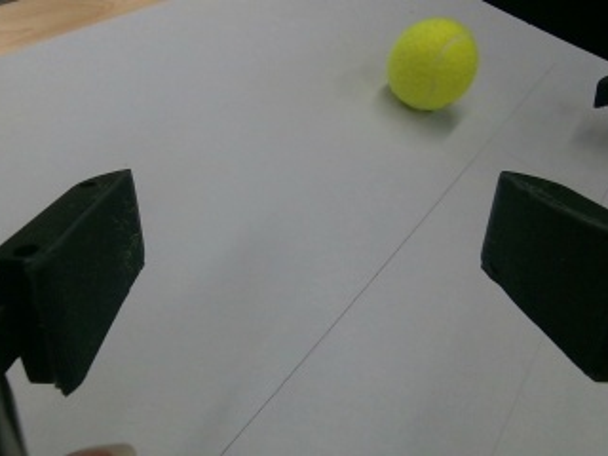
* **dist the loose ball @ (432, 63) to pixel (249, 415):** 25.8 cm
* **dist pixel (44, 379) to pixel (35, 367):** 0.3 cm
* **dist pixel (430, 190) to pixel (113, 437):** 23.4 cm
* **dist pixel (46, 145) to pixel (143, 71):** 9.8 cm
* **sensor-to-loose ball @ (432, 63) distance:** 29.6 cm
* **less depth (pixel (143, 71) vs pixel (113, 437)):** pixel (113, 437)
